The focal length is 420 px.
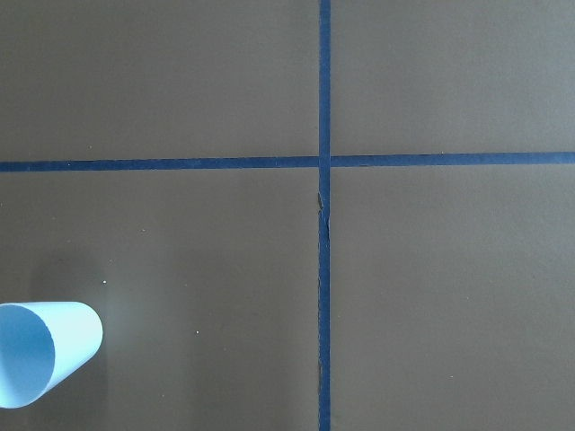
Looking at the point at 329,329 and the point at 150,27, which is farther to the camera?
the point at 150,27

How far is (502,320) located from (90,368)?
0.375 m

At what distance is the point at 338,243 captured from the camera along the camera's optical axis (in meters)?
0.375

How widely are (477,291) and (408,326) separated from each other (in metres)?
0.067

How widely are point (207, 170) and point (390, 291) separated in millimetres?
200

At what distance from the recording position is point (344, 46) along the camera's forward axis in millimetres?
384

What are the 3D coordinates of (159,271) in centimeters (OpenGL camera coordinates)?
(-12.0, -5.4, -38.7)

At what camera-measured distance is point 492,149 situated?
368mm

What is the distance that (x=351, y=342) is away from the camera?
36.9 cm

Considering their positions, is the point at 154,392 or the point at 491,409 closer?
the point at 491,409

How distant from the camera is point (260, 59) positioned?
38.9 centimetres

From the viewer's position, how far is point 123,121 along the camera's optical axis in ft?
1.305

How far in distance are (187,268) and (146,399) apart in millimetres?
126

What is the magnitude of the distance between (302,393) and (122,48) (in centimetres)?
36.6

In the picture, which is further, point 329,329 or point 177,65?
point 177,65

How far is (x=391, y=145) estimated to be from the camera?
37.5 centimetres

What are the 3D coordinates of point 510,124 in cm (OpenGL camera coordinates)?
(19.7, 8.0, -36.7)

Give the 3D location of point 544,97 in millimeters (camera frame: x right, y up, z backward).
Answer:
(226, 103, -366)

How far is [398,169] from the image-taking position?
37.4cm

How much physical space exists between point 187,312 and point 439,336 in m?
0.227

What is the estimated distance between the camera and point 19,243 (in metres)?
0.400
